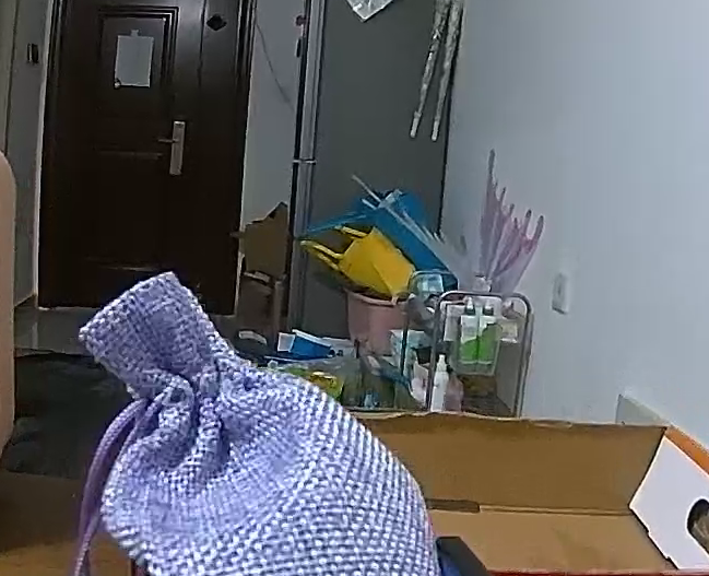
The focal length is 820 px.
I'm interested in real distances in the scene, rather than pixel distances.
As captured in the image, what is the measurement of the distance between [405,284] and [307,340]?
47.5cm

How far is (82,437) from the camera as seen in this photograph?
116.7 cm

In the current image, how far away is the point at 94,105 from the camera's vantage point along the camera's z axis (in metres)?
4.512

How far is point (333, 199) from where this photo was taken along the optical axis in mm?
3008

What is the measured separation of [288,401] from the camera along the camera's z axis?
0.467ft

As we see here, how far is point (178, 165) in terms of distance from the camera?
4649 mm

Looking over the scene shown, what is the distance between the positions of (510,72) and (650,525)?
2.035 metres

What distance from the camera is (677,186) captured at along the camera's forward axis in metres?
1.381

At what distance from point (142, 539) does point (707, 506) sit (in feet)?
1.441

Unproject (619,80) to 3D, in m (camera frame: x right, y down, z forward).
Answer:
(0.561, -0.445, 1.633)

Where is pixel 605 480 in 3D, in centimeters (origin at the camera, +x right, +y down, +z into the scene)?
(18.0, 13.4, 55.2)

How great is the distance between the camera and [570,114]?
6.214 feet

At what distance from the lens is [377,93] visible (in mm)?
2977

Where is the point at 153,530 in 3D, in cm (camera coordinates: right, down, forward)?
(-3.1, 3.7, 11.9)

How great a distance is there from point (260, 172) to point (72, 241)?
117.8cm

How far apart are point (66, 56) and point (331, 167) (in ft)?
7.670

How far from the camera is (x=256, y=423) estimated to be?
139 millimetres

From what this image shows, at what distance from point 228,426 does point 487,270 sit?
238.0cm
